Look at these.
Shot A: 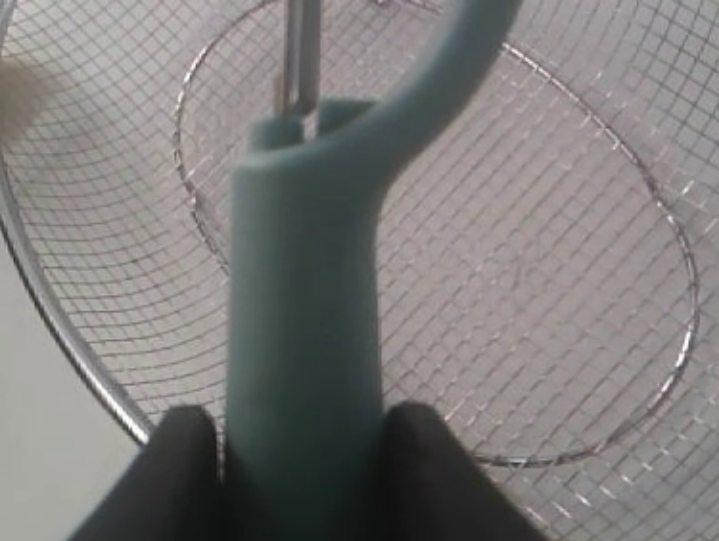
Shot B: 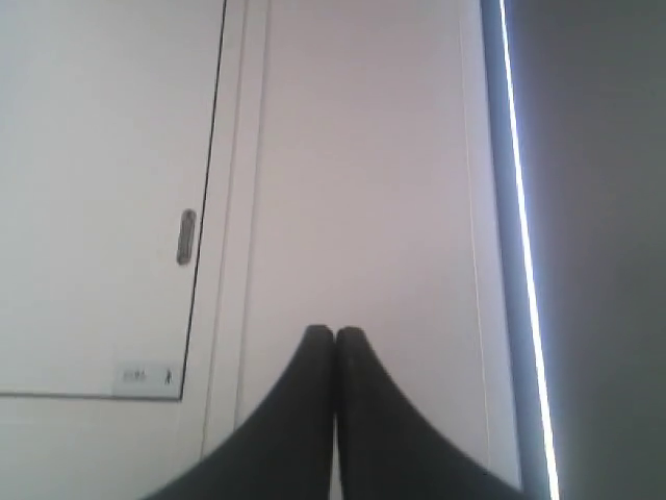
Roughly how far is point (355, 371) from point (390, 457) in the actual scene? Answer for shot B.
Measured in 3D, the distance from point (355, 371) to point (390, 457) is 2.7cm.

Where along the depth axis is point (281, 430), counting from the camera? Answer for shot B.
The depth of point (281, 430) is 7.4cm.

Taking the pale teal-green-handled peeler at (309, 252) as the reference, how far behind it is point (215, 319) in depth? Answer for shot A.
The depth offset of point (215, 319) relative to the pale teal-green-handled peeler at (309, 252) is 23.0cm.

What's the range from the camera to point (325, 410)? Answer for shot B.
Relative to the camera, point (325, 410) sits at a depth of 8.7cm.

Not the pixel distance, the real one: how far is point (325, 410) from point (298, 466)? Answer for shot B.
Taking depth into account, point (325, 410) and point (298, 466) are 2.2cm apart.

